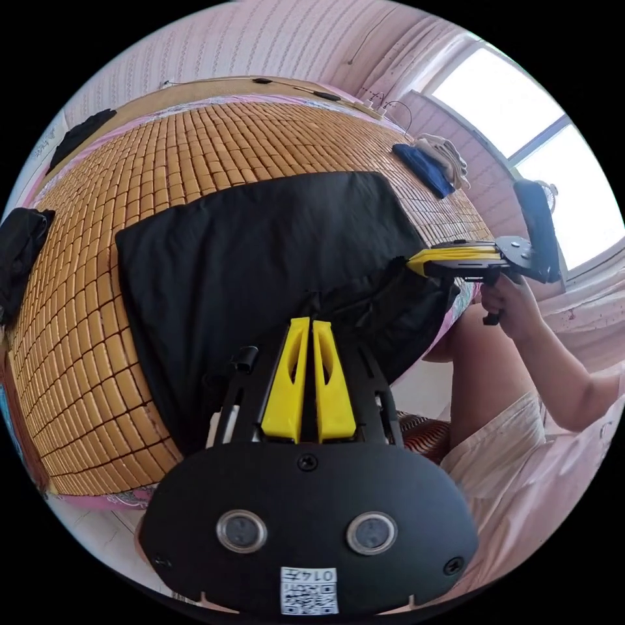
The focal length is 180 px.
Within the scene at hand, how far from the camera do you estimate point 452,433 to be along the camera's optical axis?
0.271m

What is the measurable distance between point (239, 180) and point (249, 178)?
16 millimetres

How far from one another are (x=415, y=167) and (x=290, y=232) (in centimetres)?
59.2

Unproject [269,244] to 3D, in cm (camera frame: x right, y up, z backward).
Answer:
(-5.5, 8.9, -20.6)

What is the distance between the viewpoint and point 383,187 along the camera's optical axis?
0.983 feet

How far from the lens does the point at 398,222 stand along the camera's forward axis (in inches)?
11.57

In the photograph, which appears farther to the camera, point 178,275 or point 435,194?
point 435,194

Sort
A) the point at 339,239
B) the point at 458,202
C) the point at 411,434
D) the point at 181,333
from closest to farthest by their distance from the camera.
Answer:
the point at 181,333
the point at 339,239
the point at 411,434
the point at 458,202

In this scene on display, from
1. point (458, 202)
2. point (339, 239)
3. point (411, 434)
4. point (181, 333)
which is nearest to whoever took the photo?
point (181, 333)

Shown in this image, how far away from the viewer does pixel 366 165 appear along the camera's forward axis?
0.356 metres

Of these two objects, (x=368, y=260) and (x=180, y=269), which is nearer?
(x=180, y=269)

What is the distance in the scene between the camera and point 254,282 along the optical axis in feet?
0.634

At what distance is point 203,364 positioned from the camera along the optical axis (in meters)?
0.159

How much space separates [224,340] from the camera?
0.172 metres

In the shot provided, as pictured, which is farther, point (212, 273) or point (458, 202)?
point (458, 202)

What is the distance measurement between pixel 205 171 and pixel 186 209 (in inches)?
4.48

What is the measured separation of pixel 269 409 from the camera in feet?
0.217

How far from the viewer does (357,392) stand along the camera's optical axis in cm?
7.4

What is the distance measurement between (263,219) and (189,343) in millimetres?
172

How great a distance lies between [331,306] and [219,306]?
0.405 ft

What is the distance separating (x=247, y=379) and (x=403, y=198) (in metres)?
0.494

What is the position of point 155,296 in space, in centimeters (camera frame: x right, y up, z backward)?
(-17.1, 2.3, -15.0)

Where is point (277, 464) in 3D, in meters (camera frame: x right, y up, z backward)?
(-0.012, -0.044, -0.044)
